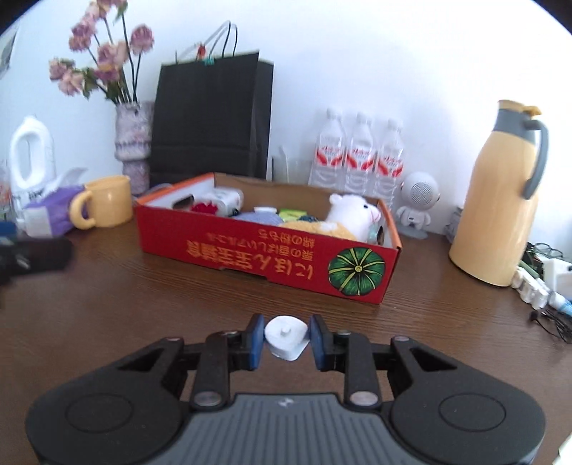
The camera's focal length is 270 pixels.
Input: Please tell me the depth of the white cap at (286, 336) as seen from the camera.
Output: approximately 129mm
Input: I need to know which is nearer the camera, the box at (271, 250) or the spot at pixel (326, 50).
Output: the box at (271, 250)
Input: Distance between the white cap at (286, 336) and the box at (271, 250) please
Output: approximately 164mm
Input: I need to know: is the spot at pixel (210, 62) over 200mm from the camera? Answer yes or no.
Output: yes
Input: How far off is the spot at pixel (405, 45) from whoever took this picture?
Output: approximately 399mm
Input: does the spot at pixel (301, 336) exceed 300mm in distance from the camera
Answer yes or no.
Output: no
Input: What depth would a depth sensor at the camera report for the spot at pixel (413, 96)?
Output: approximately 450mm
